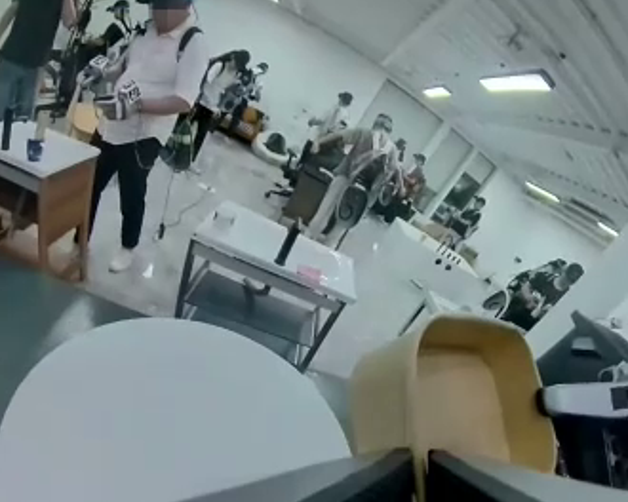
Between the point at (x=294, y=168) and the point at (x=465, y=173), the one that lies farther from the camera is the point at (x=465, y=173).
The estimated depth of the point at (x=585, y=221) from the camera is 3.42 m.
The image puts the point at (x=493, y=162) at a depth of 4.21 m.
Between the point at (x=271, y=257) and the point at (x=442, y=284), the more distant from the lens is the point at (x=442, y=284).
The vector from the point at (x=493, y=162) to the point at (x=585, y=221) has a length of 1.87 m.
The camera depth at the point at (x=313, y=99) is 5.37 m.
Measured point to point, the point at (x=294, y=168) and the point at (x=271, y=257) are 2.77 m apart.
